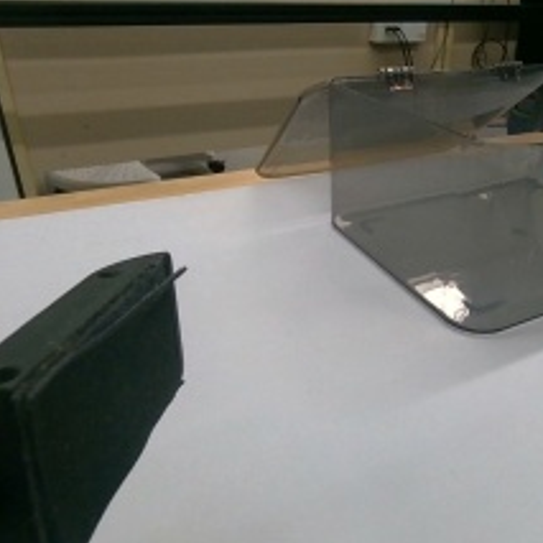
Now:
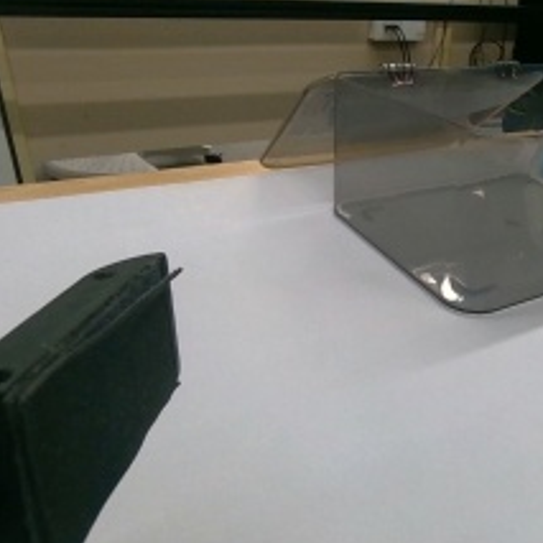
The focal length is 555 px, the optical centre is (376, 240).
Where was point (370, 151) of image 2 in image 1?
[368, 161]
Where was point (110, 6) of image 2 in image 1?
[107, 14]
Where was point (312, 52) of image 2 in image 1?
[312, 56]
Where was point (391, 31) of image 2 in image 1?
[392, 33]
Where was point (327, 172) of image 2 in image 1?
[325, 180]
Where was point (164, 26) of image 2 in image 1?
[163, 34]
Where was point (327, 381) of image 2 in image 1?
[323, 412]
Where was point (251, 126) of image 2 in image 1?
[252, 132]
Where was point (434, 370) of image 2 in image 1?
[439, 398]
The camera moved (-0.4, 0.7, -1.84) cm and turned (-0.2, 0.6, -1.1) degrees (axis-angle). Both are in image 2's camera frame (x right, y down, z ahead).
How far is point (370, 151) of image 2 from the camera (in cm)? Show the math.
Match in image 1: (368, 161)
Lens distortion: small
Corrected for the turn = (368, 161) rotated by (0.2, -0.6, 1.1) degrees = (364, 159)
Disparity in y = 159 - 151 = 8 px, too small to triangulate
Estimated depth ≈ 33.2 cm
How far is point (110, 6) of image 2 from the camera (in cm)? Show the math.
Match in image 1: (107, 14)
Lens distortion: small
Corrected for the turn = (107, 14) rotated by (0.2, -0.6, 1.1) degrees = (104, 5)
Disparity in x = 104 - 110 = -6 px, too small to triangulate
Estimated depth ≈ 97.2 cm
